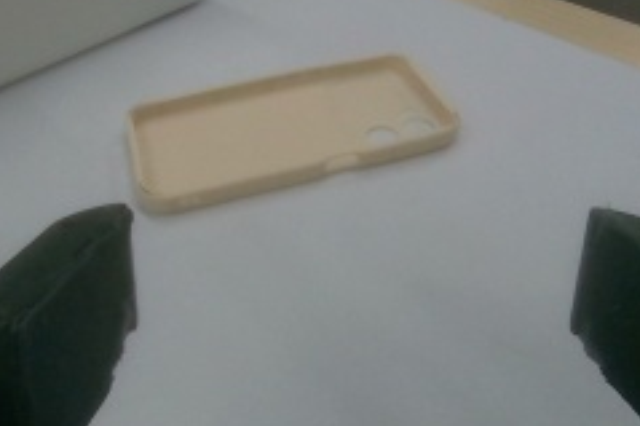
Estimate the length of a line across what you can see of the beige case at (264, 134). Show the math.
True size ≈ 16.8 cm
Endpoints: (134, 163), (440, 97)
Size in pixels = √((440 − 134)² + (163 − 97)²) = 313 px
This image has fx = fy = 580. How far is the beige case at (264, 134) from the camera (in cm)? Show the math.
Distance = focal length × true size ÷ size in pixels = 580 × 16.8 ÷ 313 = 31.1 cm
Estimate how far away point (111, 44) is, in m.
0.380
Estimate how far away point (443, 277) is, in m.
0.242
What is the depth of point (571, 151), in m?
0.294
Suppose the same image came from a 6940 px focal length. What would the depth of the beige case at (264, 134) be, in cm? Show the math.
Distance = focal length × true size ÷ size in pixels = 6940 × 16.8 ÷ 313 = 372.5 cm
